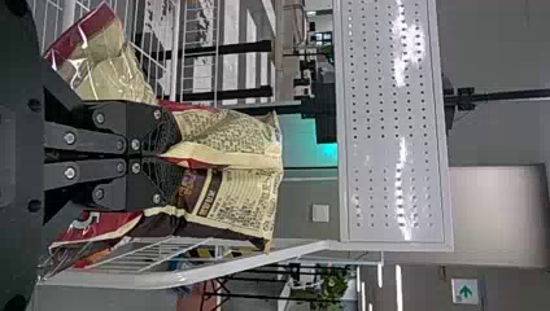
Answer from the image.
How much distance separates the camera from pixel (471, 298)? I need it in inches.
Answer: 91.9 in
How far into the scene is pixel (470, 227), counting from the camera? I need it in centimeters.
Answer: 172.0 cm
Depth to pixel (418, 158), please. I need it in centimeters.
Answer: 51.4 cm
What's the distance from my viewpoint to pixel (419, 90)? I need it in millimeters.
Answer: 535 mm
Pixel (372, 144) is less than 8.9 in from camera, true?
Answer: No
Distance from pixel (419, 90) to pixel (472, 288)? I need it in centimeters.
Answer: 258.4 cm
